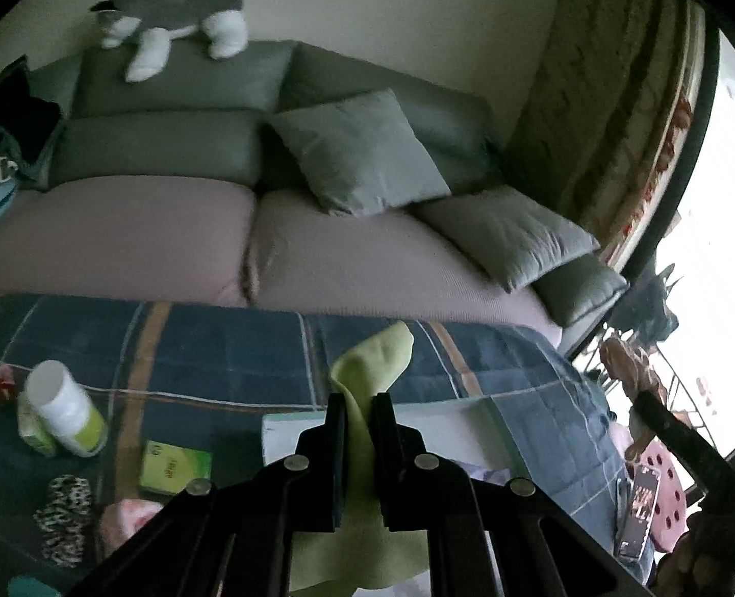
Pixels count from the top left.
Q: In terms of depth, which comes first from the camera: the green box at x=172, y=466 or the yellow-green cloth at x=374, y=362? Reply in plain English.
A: Checking the green box at x=172, y=466 against the yellow-green cloth at x=374, y=362, the one with less depth is the yellow-green cloth.
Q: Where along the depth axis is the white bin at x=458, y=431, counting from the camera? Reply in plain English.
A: The picture puts the white bin at x=458, y=431 at a depth of 348 mm.
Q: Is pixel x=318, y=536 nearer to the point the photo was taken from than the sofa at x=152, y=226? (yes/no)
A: yes
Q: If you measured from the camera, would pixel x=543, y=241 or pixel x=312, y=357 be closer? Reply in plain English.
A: Of pixel x=543, y=241 and pixel x=312, y=357, the lower depth value goes to pixel x=312, y=357.
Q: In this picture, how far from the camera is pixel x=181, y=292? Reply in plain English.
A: From the look of it, pixel x=181, y=292 is 411 mm from the camera.
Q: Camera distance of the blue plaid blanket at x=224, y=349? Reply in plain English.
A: The camera is separated from the blue plaid blanket at x=224, y=349 by 338 mm.
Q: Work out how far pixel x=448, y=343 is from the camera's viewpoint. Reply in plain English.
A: The distance between the lens and pixel x=448, y=343 is 481 mm.
